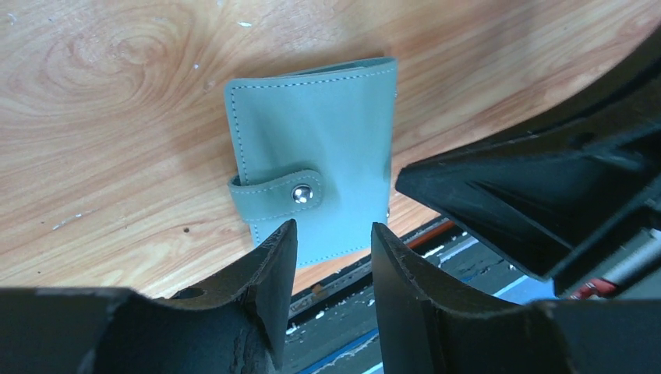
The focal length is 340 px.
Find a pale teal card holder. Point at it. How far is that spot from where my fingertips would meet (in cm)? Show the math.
Where the fingertips would meet: pixel (333, 229), depth ≈ 14.9 cm
Pale teal card holder: pixel (310, 116), depth ≈ 14.2 cm
Forward = object depth − fingertip depth = 14.2 − 14.9 = -0.7 cm
Right of the fingertips ≈ -1.0 cm
Down from the fingertips ≈ -4.8 cm
Total distance = √(forward² + right² + down²) = √((-0.7)² + (-1.0)² + (-4.8)²) = 5.0 cm
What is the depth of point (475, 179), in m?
0.147
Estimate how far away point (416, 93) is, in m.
0.177
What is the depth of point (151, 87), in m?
0.127
